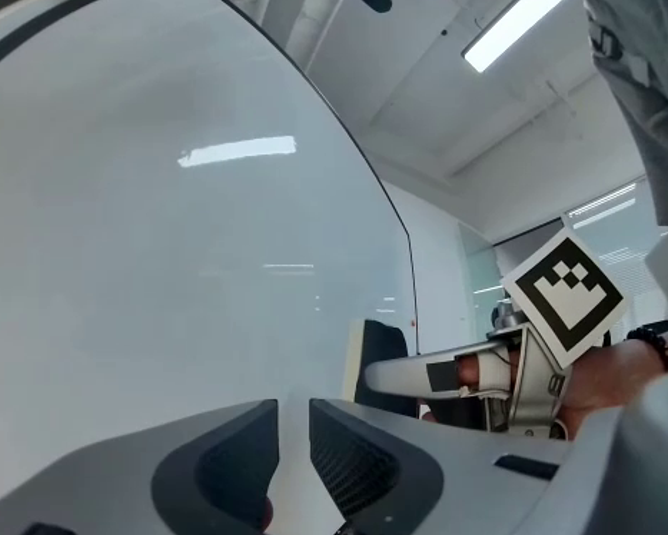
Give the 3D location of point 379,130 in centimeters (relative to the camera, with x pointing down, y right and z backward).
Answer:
(-157.0, 55.3, -232.1)

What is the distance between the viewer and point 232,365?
15.5cm

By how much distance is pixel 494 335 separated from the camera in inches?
4.82

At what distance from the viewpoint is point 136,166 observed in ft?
0.370

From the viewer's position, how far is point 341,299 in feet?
1.143

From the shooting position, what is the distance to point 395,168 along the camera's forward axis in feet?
7.543

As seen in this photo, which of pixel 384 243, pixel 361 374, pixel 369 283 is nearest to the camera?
pixel 361 374

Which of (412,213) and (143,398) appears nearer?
(143,398)

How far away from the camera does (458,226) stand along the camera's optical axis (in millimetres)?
2250

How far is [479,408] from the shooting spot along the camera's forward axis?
0.148 meters

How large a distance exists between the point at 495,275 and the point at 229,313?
304.7cm

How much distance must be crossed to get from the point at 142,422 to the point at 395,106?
276.1 cm

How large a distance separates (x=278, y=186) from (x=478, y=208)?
10.603ft

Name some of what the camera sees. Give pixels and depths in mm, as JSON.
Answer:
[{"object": "whiteboard", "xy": [130, 285], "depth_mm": 101}]

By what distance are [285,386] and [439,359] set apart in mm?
155

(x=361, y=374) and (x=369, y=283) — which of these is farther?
(x=369, y=283)

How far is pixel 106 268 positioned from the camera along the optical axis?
8.9cm

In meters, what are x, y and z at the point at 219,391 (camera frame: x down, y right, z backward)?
(0.098, -0.089, -0.139)
